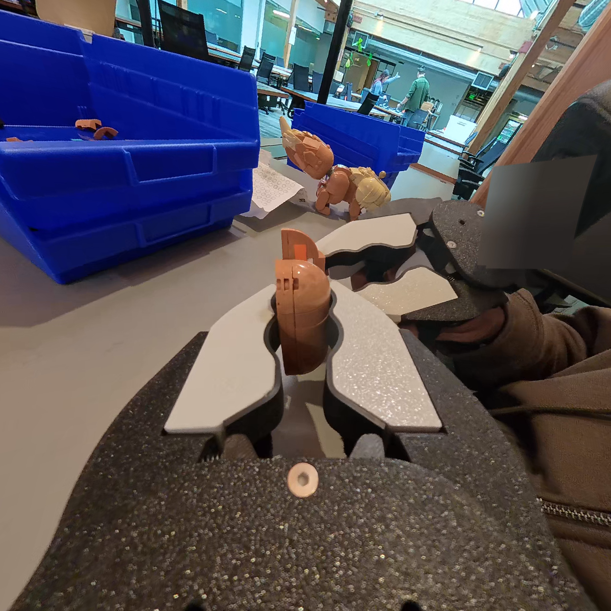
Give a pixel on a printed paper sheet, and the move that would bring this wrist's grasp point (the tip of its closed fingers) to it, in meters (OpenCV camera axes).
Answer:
(274,188), offset (-0.044, -0.160, 0.227)

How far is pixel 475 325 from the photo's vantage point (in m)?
0.20

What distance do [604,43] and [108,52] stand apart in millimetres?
1638

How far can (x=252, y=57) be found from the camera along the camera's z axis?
427.6cm

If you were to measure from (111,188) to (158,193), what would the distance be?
0.120 ft

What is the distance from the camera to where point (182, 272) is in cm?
24.6

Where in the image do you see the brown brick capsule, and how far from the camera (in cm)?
(300,330), 10.6 cm

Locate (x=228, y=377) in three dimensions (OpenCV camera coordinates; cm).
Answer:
(-2.3, 2.1, 7.6)

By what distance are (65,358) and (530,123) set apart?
175.1cm

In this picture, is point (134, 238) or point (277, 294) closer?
point (277, 294)

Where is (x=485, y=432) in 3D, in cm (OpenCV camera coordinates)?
(4.3, 3.1, 6.2)

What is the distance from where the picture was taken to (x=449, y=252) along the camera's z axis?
0.17 meters

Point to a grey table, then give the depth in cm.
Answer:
(82, 330), 17.7 cm

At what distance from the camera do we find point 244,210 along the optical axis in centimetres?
30.7

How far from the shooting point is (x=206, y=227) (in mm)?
288

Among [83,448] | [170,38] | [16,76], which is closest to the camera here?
[83,448]

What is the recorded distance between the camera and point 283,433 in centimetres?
16.5

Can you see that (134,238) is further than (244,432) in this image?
Yes

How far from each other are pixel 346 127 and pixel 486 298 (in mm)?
657

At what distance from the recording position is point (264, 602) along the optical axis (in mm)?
37
